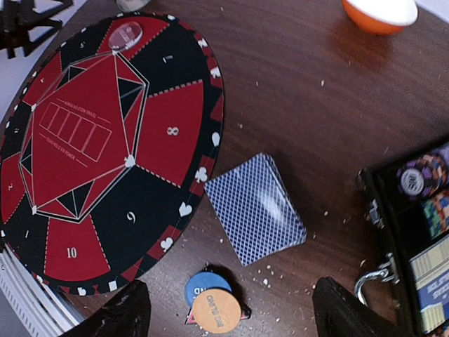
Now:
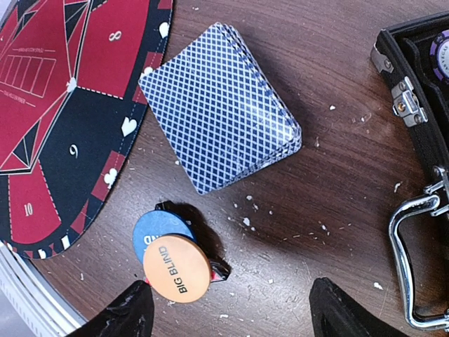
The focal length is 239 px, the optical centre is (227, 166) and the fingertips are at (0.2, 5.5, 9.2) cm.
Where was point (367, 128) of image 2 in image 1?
[346, 226]
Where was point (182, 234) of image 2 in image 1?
[224, 288]
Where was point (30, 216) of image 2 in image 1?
[73, 259]
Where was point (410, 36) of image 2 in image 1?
[381, 170]
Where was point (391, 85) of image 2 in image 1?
[366, 199]
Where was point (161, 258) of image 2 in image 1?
[207, 303]
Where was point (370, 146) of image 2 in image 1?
[347, 238]
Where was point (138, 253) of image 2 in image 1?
[189, 300]
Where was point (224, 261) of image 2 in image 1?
[248, 306]
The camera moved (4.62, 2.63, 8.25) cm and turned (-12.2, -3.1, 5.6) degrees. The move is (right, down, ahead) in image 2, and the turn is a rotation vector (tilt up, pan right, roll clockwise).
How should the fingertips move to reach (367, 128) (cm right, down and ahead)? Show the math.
Same point in image 1: (346, 226)
Lens distortion: too large to triangulate
Depth by eye ≈ 13.2 cm
Right of the camera ≈ 8.8 cm
Down from the camera ≈ -2.4 cm
Offset = (right, down, depth) − fingertips = (8.8, -2.4, 13.2) − (0.2, 5.5, 9.2) = (8.6, -7.9, 4.0) cm
Between the fingers? no
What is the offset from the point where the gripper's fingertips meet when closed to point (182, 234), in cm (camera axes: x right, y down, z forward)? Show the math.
Same point in image 1: (224, 288)
Lens distortion: large, but it mostly cancels out here
Without the rotation = (224, 288) rotated by (12.2, 3.1, -5.6) degrees = (245, 229)
Shift in x = 245 − 182 = 63 px
Pixels from centre = 245 − 227 = 18 px
Depth = (focal length × move right − pixels from centre × move ahead) / shift = (239 × 4.62 − 18 × 8.25) / 63 = (1104.18 − 148.5) / 63 = 955.68 / 63 = 15.2 cm
Right of the camera ≈ -3.0 cm
Down from the camera ≈ 4.5 cm
Offset = (right, down, depth) − fingertips = (-3.0, 4.5, 15.2) − (0.2, 5.5, 9.2) = (-3.2, -1.0, 6.0) cm
Between the fingers? no
